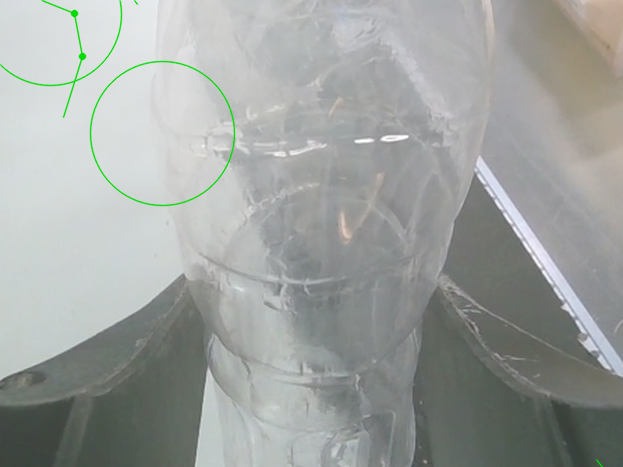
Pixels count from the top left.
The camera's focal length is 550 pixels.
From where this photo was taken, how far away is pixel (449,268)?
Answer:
Along the camera's viewing axis, pixel (449,268) is 0.330 m out.
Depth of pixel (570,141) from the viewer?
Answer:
The camera is separated from pixel (570,141) by 0.361 m.
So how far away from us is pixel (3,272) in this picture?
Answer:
From the lens, pixel (3,272) is about 0.389 m away.
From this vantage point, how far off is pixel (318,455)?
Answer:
In camera coordinates, pixel (318,455) has a depth of 0.126 m.
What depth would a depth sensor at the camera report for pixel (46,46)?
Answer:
The distance between the lens and pixel (46,46) is 0.504 m.
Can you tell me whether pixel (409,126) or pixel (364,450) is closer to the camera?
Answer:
Pixel (409,126) and pixel (364,450) differ in depth, and the closer of them is pixel (409,126).
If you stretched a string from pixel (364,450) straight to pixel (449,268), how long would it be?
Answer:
The straight-line distance between pixel (364,450) and pixel (449,268) is 0.217 m.
